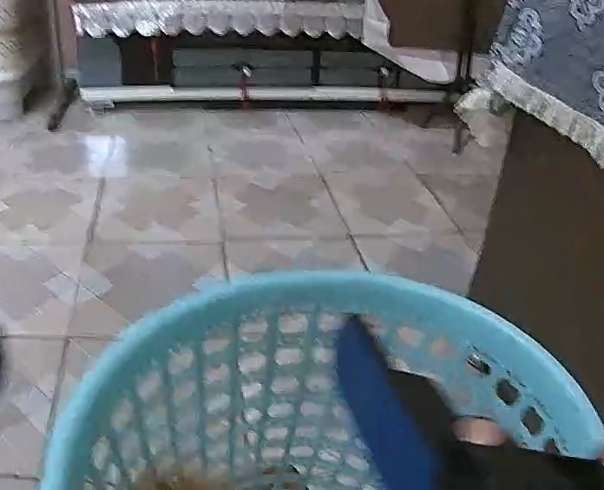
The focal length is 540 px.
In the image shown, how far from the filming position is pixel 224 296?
0.277 metres

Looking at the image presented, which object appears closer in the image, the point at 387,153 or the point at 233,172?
the point at 233,172

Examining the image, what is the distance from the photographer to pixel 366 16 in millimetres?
1614

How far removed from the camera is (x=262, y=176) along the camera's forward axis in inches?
58.73

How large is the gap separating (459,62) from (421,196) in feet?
1.878

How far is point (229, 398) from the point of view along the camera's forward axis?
314 millimetres

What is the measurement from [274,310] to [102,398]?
0.363ft

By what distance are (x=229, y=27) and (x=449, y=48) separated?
0.763 metres

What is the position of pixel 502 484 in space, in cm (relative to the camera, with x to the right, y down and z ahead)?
(3.4, 3.8, 7.5)

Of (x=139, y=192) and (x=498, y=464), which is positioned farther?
(x=139, y=192)

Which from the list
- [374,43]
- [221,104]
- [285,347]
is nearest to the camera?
[285,347]

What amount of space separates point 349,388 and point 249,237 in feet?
3.696

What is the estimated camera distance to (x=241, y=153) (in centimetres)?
160.2

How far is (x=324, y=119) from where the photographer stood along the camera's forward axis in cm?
190.9

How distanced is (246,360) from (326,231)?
3.252 feet

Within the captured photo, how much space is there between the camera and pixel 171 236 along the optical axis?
1.196 metres

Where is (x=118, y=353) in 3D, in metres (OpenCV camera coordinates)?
(-0.081, 0.051, 0.231)

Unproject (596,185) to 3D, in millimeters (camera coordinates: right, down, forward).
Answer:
(371, -61, 591)

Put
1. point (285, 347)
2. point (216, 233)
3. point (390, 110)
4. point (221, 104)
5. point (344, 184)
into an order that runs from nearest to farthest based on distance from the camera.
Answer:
point (285, 347) < point (216, 233) < point (344, 184) < point (221, 104) < point (390, 110)

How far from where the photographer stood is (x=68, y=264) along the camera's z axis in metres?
1.059

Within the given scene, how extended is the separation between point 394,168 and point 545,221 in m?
0.938

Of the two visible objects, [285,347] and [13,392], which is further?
[13,392]

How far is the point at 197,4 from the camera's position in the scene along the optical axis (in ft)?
5.420
